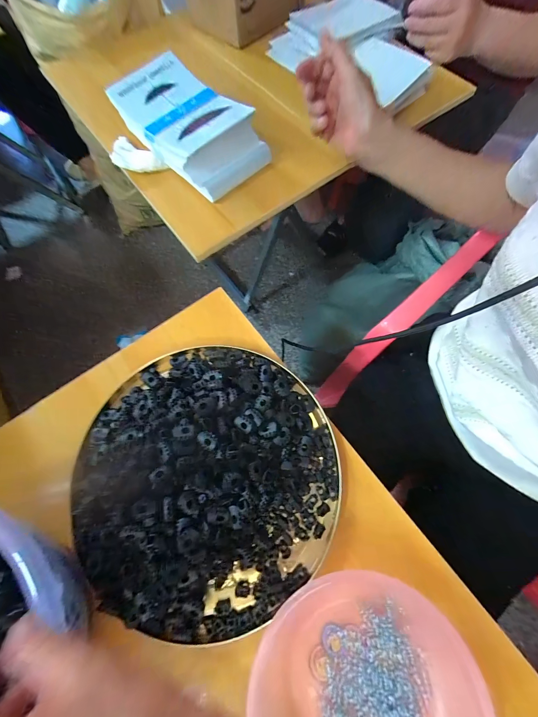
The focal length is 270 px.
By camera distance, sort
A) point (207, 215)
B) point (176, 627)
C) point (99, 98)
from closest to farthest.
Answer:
point (176, 627) → point (207, 215) → point (99, 98)

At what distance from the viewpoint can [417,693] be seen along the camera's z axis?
237 millimetres

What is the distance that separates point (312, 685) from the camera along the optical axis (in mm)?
248

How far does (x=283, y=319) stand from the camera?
0.954 m

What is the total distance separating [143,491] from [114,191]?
3.344 feet

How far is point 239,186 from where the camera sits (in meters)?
0.409

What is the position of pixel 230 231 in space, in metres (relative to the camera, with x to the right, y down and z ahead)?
(-0.060, -0.199, 0.418)

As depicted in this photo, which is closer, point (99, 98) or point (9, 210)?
point (99, 98)

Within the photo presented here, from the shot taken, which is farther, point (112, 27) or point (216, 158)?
point (112, 27)

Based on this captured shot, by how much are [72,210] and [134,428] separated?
1289 mm

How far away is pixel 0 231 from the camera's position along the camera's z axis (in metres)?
1.075

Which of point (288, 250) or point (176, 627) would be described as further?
point (288, 250)

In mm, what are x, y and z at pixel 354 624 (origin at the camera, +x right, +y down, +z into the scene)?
(82, 257, 258)

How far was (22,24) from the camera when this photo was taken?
1.786 feet

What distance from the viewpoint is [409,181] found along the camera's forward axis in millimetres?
353

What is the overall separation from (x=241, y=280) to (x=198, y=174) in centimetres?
67.1

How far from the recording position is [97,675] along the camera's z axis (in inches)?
5.15

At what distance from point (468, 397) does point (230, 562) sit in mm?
301

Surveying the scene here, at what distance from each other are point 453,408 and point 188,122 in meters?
0.512

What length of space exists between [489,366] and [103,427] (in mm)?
422

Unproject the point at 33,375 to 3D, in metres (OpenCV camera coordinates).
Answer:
(-0.895, 0.066, 1.016)

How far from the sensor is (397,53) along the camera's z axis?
0.534m

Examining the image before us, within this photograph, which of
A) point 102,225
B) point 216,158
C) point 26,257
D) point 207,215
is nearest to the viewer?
point 216,158
